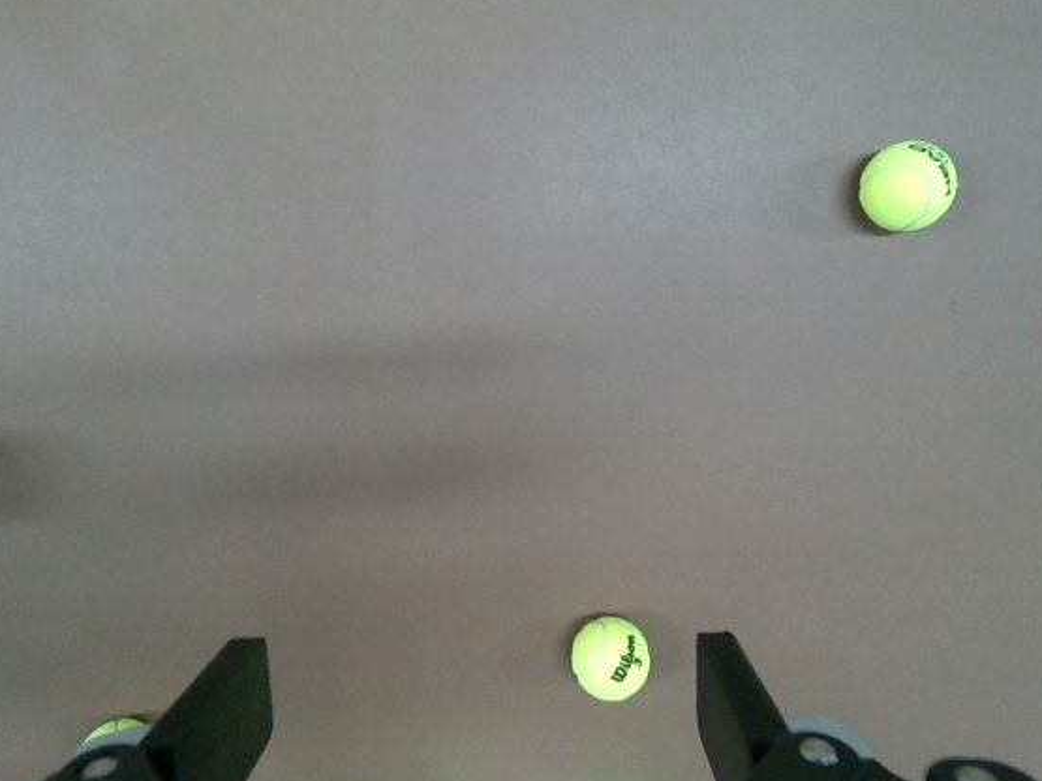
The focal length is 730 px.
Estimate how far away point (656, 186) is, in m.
0.588
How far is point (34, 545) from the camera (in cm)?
66.4
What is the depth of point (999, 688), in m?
0.671
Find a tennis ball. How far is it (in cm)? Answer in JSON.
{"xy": [909, 181], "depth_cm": 54.1}
